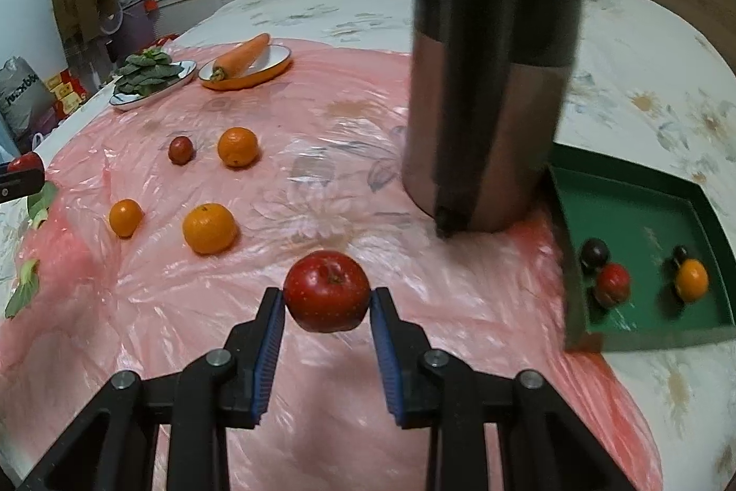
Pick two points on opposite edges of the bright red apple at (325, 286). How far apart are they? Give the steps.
Actual span ≈ 3.0 cm
Edge pixels: (318, 251), (335, 332)
Span in the image = √((335 - 318)² + (332 - 251)²) = 83 px
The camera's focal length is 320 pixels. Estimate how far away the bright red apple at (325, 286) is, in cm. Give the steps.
Depth = focal length × actual span / span in the image = 320 × 3.0 / 83 = 11.6 cm
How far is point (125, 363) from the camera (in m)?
0.172
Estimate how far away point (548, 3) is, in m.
0.124
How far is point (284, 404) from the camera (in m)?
0.157
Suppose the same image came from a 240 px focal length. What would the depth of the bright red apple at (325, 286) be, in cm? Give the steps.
Depth = focal length × actual span / span in the image = 240 × 3.0 / 83 = 8.7 cm
